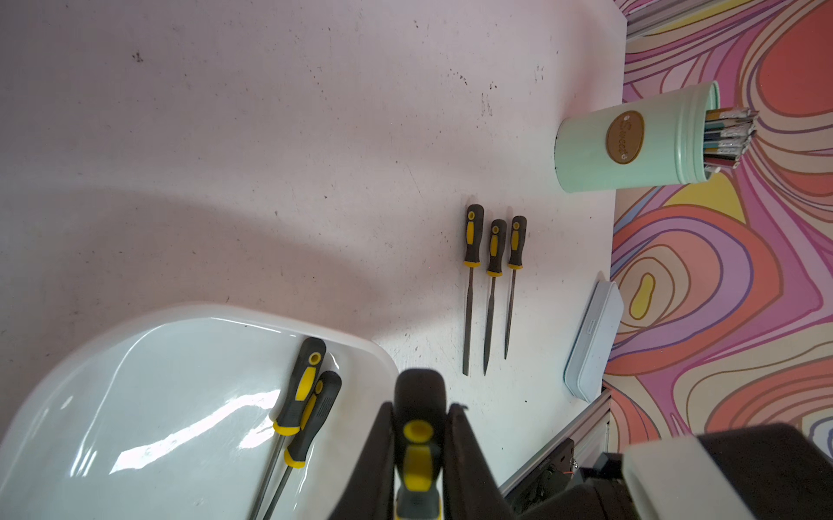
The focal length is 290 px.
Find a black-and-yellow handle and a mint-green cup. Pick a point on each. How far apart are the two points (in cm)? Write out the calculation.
Black-and-yellow handle: pixel (475, 210), depth: about 29.8 cm
Mint-green cup: pixel (600, 157), depth: about 37.6 cm
Offset in the image plane: about 19.1 cm
Depth offset = 37.6 - 29.8 = 7.8 cm
Straight-line distance = sqrt(offset in the image plane^2 + depth offset^2) = sqrt(19.1^2 + 7.8^2) = 20.6 cm
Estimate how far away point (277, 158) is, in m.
0.192
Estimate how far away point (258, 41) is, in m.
0.181
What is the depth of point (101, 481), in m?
0.151
